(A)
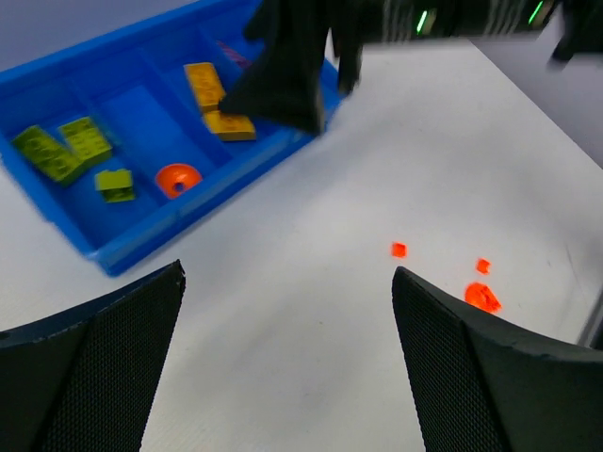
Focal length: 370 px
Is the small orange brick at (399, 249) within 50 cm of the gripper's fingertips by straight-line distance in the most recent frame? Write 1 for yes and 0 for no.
1
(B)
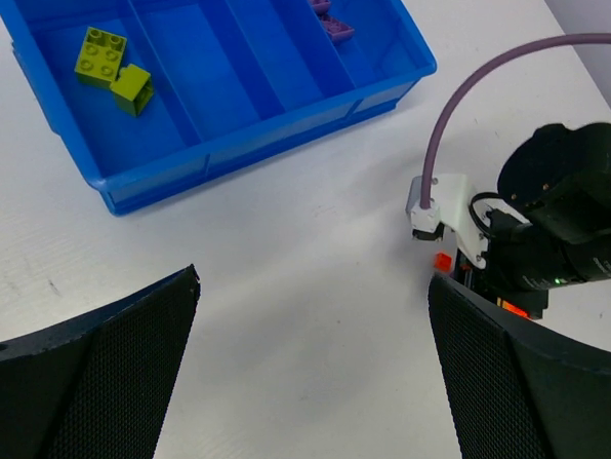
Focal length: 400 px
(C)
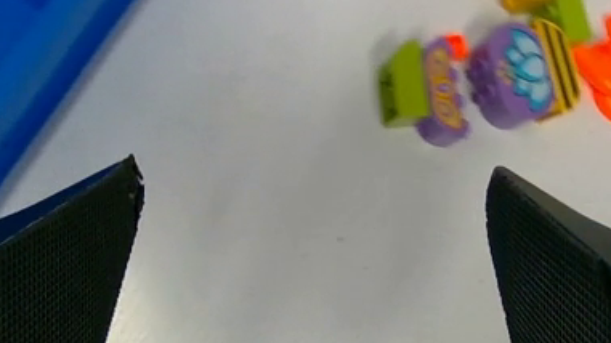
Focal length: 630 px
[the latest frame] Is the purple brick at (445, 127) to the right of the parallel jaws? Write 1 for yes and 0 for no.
1
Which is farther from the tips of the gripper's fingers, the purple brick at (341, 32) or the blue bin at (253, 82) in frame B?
The purple brick
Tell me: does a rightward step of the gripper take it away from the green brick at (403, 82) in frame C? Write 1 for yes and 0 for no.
0
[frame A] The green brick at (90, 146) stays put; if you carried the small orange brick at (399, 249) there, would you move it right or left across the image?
Left
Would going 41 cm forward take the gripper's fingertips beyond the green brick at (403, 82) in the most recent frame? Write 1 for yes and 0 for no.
1
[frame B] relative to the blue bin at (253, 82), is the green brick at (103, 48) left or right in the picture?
Left
